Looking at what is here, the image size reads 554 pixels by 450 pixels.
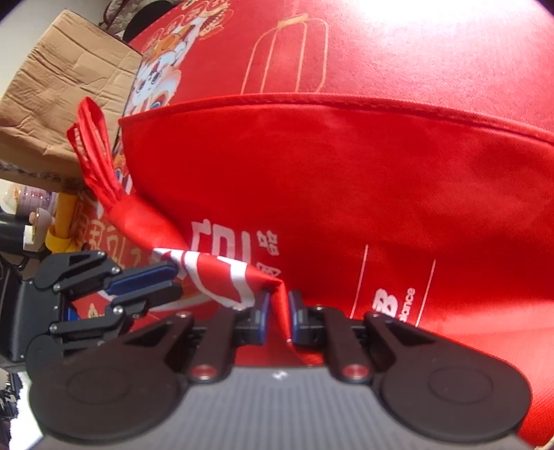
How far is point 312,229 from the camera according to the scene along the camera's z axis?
157 mm

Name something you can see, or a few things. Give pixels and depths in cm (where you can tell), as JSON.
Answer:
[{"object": "red handles", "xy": [94, 149], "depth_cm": 20.3}, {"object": "brown cardboard box", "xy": [62, 80]}, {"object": "bag", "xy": [346, 180], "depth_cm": 14.1}]

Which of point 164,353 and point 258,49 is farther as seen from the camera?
point 258,49

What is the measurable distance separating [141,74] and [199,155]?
0.404 m

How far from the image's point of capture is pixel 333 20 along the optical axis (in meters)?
0.194

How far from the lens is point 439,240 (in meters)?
0.125

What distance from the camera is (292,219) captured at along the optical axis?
0.531ft

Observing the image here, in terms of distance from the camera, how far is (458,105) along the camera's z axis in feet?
0.439

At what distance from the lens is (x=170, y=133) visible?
0.620 feet

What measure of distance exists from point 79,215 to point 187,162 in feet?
1.326

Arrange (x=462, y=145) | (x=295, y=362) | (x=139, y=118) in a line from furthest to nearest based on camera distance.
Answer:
(x=139, y=118)
(x=295, y=362)
(x=462, y=145)

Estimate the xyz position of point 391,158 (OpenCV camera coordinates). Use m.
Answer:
(0.062, -0.044, 0.128)

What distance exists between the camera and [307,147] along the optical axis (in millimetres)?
145

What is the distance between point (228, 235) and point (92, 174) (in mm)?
175

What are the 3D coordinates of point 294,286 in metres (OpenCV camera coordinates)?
(0.011, 0.034, 0.178)

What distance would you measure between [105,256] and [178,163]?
3.93 inches

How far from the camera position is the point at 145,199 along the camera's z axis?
9.54 inches

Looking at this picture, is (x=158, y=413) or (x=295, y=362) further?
(x=295, y=362)
